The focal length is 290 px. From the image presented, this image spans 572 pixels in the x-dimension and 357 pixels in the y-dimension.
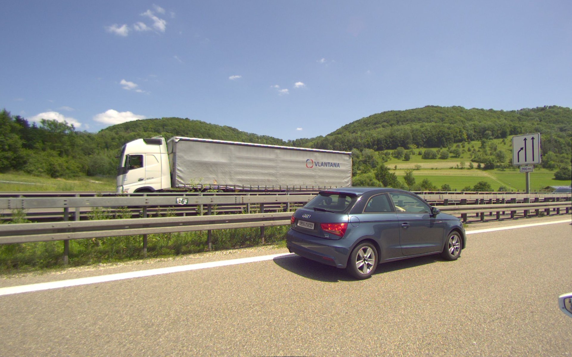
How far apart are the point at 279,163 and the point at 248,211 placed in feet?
41.4

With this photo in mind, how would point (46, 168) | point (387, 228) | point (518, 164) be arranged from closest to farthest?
point (387, 228)
point (518, 164)
point (46, 168)

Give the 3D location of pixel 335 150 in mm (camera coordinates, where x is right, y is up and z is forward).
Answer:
(3673, 2247, 22949)

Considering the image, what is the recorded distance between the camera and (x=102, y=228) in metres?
5.37

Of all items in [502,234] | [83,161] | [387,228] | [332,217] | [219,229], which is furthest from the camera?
[83,161]

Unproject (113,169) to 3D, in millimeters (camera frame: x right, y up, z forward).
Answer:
(-42090, 2589, 70791)

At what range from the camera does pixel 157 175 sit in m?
16.7

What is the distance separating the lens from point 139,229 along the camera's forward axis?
5709 millimetres

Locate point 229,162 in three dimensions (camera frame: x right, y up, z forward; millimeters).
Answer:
(-3714, 1120, 18642)

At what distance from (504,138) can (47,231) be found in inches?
818

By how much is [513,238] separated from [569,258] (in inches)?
79.6

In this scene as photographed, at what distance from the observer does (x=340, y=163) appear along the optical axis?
2336 centimetres

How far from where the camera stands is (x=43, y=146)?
5530 centimetres

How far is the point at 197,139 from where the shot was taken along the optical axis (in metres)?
18.2

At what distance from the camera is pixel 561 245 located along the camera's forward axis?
23.8 feet

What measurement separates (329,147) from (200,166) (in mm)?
9903

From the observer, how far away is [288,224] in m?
4.51

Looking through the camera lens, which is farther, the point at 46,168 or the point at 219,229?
the point at 46,168

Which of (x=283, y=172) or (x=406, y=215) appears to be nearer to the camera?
(x=406, y=215)

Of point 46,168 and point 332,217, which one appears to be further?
point 46,168

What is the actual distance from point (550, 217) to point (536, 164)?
365 cm

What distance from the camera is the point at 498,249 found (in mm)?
6654

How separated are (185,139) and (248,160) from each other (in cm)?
413
